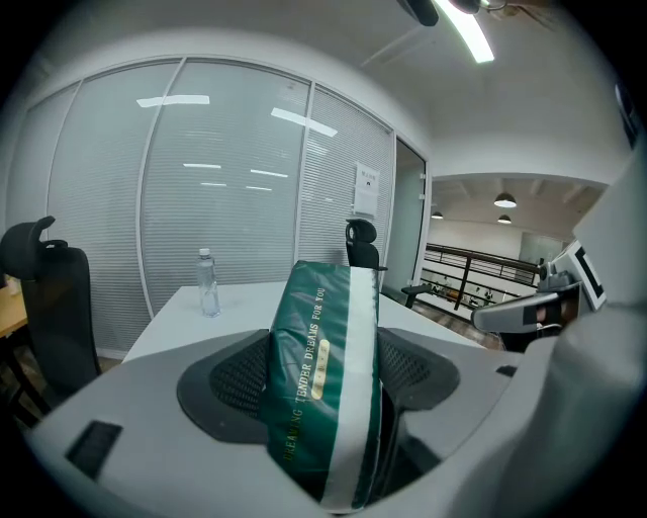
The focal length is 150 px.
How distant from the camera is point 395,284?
223.3cm

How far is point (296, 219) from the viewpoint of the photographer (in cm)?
109.8

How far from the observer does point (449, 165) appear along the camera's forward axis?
5.620 feet

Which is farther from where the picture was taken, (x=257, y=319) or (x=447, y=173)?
(x=447, y=173)

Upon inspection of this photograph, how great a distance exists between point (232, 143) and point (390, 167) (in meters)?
1.576

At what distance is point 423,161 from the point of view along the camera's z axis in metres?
1.891

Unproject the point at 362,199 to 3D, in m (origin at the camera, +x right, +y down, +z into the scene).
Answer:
(0.403, -0.548, 1.372)

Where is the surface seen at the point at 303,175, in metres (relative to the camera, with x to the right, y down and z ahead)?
(-0.122, -0.613, 1.058)

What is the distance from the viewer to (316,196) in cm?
114.9

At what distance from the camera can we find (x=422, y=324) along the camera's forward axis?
1.626ft

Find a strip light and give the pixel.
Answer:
(470, 24)

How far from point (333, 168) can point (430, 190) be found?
6.057 feet

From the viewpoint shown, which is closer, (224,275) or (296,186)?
(224,275)

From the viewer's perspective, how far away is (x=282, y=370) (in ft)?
0.227

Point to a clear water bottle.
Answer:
(208, 282)

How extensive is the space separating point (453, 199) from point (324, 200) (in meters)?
4.390

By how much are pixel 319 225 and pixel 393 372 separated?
3.907 feet

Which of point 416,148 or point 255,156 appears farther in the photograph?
point 416,148

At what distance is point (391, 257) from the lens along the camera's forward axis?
2.085 meters
